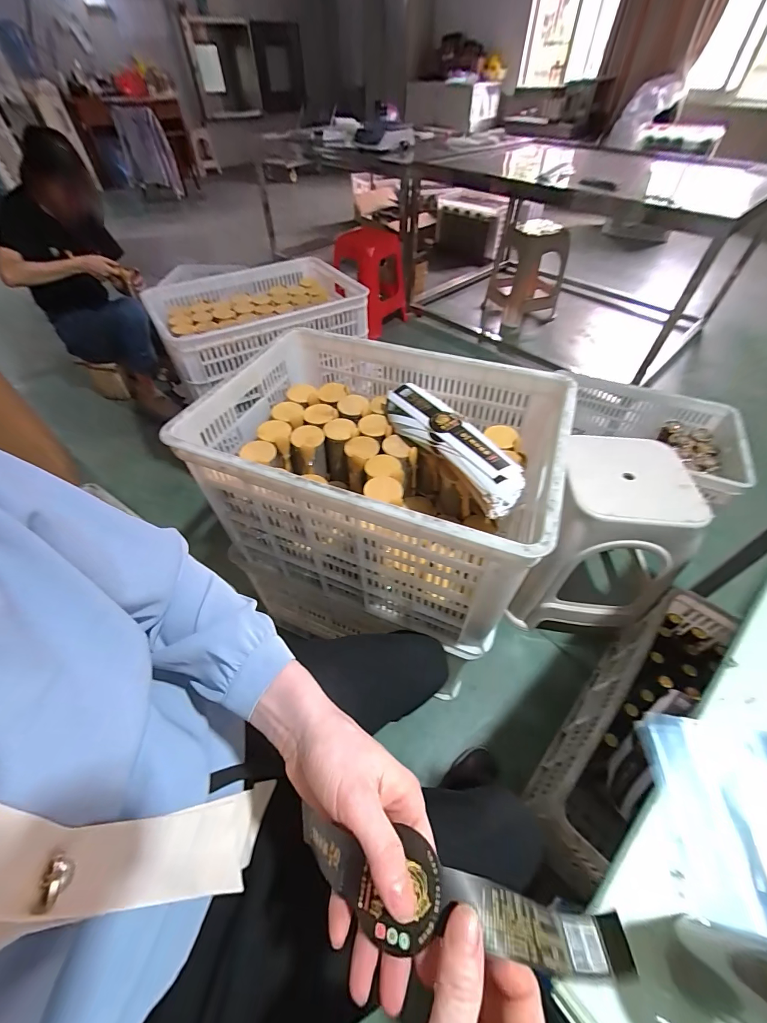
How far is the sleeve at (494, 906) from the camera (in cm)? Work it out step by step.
Endpoints: (303, 834), (636, 973)
Physical size ≈ 24.0 cm
Size in pixels = √((636 − 303)² + (973 − 834)²) = 361 px
Focal length ≈ 370 px
Distance = focal length × physical size ÷ size in pixels = 370 × 24.0 ÷ 361 = 24.6 cm
